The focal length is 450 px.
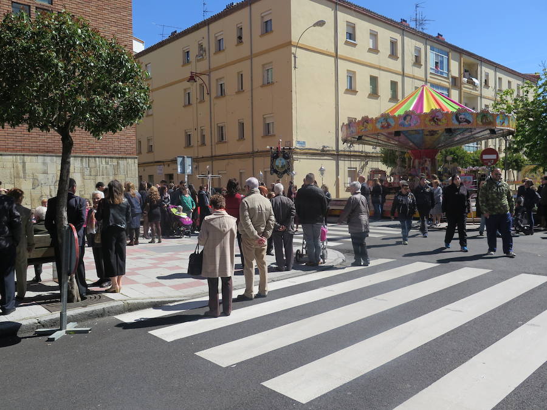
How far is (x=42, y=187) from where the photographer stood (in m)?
13.9

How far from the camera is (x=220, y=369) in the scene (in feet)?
12.9

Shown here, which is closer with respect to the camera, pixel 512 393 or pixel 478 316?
pixel 512 393

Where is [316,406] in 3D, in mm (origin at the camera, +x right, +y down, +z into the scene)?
(314, 1459, 3248)

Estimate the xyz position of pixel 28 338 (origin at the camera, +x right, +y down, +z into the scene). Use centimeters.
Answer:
(-272, 149, 499)

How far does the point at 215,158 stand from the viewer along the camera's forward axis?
32.1 m

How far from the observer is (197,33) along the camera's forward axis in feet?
109

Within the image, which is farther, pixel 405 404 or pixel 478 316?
pixel 478 316

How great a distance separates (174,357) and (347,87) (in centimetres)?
2785

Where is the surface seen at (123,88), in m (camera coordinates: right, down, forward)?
(-1.95, -1.51, 5.81)

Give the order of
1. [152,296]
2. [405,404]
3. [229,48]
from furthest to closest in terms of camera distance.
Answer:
[229,48], [152,296], [405,404]

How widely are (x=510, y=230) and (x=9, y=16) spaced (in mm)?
9429

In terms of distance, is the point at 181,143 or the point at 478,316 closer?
the point at 478,316

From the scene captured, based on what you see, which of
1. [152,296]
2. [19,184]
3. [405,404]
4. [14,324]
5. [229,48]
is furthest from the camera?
[229,48]

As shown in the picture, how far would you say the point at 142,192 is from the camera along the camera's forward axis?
1414 cm

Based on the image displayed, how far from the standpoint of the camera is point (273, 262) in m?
9.24

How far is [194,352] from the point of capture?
4.36m

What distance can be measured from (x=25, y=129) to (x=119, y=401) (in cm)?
1264

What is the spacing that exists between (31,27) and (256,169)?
24.0 m

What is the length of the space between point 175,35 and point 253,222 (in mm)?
32525

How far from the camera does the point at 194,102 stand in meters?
34.2

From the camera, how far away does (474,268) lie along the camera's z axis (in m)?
8.32

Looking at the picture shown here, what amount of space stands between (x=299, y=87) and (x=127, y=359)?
24644 millimetres
